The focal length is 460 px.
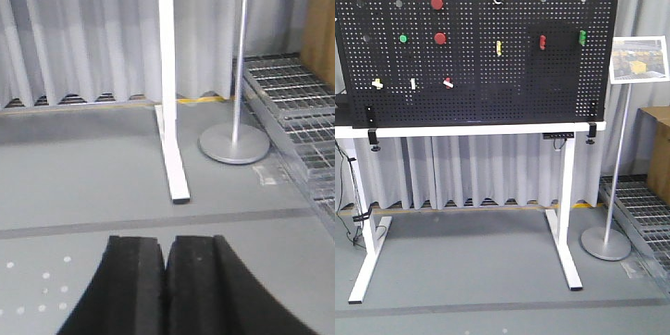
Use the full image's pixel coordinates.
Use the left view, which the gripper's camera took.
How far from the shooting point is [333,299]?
121.8cm

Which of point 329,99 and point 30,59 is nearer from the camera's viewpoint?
point 329,99

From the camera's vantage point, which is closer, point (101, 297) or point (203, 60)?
point (101, 297)

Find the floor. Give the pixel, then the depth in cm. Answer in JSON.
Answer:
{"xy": [11, 209], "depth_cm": 154.3}

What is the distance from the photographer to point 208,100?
2166 millimetres

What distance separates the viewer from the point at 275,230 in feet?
4.689

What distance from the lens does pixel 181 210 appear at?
4.973 ft

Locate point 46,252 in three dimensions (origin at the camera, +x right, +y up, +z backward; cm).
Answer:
(-36.2, -25.2, -137.7)

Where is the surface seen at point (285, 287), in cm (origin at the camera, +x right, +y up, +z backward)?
(31.8, -32.3, -125.3)

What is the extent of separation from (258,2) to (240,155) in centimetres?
80.6

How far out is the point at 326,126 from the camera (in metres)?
1.659

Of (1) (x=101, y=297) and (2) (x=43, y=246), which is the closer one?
(1) (x=101, y=297)

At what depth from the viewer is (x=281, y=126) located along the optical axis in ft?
5.478

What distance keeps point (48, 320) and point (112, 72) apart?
1183mm

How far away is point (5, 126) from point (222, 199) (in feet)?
3.408

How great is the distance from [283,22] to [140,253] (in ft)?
7.442

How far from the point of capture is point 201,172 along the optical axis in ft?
5.544

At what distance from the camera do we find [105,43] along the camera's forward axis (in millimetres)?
1982
